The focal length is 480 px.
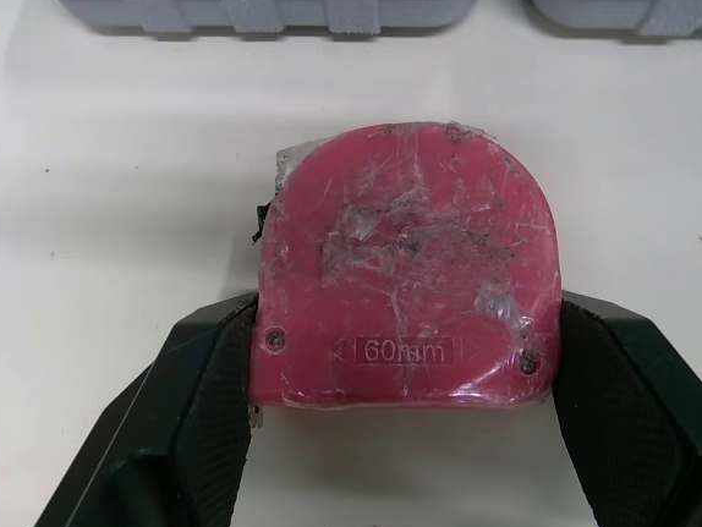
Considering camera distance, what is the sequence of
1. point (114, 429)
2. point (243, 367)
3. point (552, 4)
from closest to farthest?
point (114, 429), point (243, 367), point (552, 4)

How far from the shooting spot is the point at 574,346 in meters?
0.082

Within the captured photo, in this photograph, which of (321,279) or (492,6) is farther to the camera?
(492,6)

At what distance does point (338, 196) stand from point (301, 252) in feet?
0.042

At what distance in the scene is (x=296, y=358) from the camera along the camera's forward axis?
0.271 ft

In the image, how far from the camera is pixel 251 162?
12.0 centimetres

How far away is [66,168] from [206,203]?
0.041m

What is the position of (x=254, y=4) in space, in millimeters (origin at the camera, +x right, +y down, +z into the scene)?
(-23, -63, 117)

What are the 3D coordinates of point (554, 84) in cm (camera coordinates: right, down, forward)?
(5.1, -4.5, 11.9)

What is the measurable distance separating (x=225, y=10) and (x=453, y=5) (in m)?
0.056

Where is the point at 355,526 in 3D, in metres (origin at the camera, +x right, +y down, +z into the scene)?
(0.001, 0.049, 0.088)

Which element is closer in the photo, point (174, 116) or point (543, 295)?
point (543, 295)

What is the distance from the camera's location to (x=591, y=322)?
0.077 meters

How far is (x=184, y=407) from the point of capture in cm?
6.2

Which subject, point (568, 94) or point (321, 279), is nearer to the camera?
point (321, 279)

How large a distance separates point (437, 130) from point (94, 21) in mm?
99

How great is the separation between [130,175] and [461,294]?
0.090 meters

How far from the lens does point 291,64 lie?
0.420 ft

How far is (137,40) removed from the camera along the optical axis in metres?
0.134

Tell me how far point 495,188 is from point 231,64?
3.21 inches

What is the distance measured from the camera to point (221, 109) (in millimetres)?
126

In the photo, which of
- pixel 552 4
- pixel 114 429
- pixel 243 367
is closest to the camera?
pixel 114 429

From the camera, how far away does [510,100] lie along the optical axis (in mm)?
119
